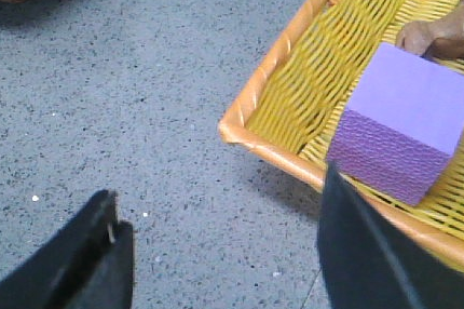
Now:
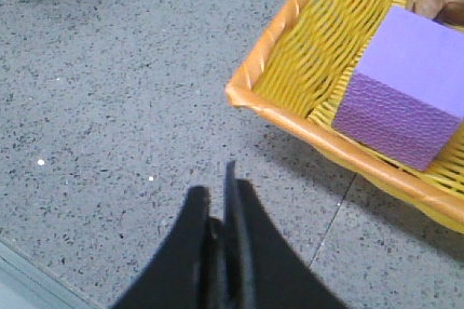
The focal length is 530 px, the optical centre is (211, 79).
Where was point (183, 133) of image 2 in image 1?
[178, 168]
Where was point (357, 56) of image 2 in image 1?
[349, 91]
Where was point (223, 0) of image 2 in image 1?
[217, 35]
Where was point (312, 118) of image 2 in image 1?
[305, 153]
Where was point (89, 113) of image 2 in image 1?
[83, 149]
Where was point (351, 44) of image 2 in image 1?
[342, 80]
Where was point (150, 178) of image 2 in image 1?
[144, 214]
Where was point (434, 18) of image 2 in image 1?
[423, 54]
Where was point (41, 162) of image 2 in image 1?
[35, 198]
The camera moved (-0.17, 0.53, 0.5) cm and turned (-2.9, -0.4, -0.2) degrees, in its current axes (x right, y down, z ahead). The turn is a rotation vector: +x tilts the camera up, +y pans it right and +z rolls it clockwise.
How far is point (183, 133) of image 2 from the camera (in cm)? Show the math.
Match in image 1: (178, 168)
Lens distortion: small
With the camera's turn undone = (178, 168) rotated by (2.9, 0.4, 0.2) degrees = (182, 140)
Disparity in y = 140 - 133 = 7 px, too small to triangulate
Estimated depth ≈ 35.6 cm
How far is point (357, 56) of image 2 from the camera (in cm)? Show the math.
Match in image 1: (349, 91)
Lens distortion: small
With the camera's turn undone = (349, 91) rotated by (2.9, 0.4, 0.2) degrees = (353, 65)
Disparity in y = 65 - 56 = 9 px, too small to triangulate
Estimated depth ≈ 37.4 cm
